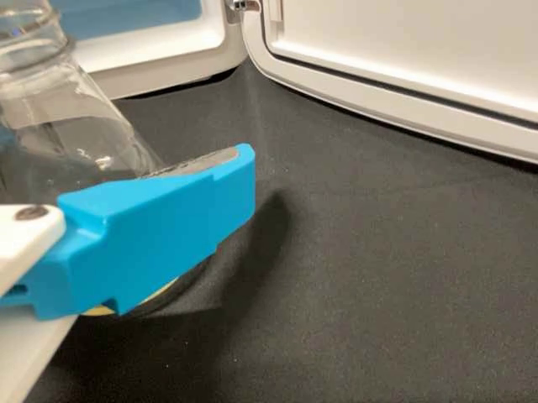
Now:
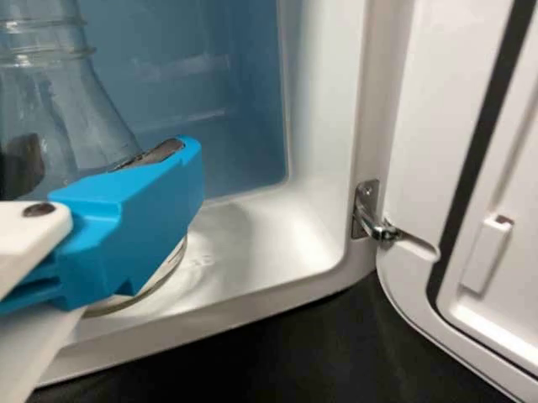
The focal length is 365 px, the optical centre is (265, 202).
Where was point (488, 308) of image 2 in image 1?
[288, 35]
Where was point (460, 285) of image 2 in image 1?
[271, 21]
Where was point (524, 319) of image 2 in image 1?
[299, 31]
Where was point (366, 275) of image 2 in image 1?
[245, 58]
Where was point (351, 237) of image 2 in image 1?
[228, 21]
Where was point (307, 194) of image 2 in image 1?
[210, 13]
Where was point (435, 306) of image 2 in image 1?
[266, 46]
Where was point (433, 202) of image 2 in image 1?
out of view
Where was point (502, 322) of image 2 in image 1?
[293, 41]
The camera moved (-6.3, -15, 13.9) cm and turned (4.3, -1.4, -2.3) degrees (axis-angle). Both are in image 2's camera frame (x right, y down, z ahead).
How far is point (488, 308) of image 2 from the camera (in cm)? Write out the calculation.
In image 1: (288, 35)
Lens distortion: small
Without the rotation = (288, 35) rotated by (-4.3, 1.4, 2.3) degrees = (302, 68)
Disparity in y = 68 - 308 = -240 px
Pixels from centre = 68 - 202 = -134 px
Depth = (focal length * move down - pixels from centre * move ahead) / disparity = (365 * (-15) - (-134) * 13.9) / (-240) = (-5475 - (-1862.6)) / (-240) = -3612.4 / (-240) = 15.1 cm
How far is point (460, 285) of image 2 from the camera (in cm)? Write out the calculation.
In image 1: (271, 21)
Lens distortion: small
Without the rotation = (271, 21) rotated by (-4.3, 1.4, 2.3) degrees = (286, 54)
Disparity in y = 54 - 285 = -231 px
Pixels from centre = 54 - 202 = -148 px
Depth = (focal length * move down - pixels from centre * move ahead) / disparity = (365 * (-15) - (-148) * 13.9) / (-231) = (-5475 - (-2057.2)) / (-231) = -3417.8 / (-231) = 14.8 cm
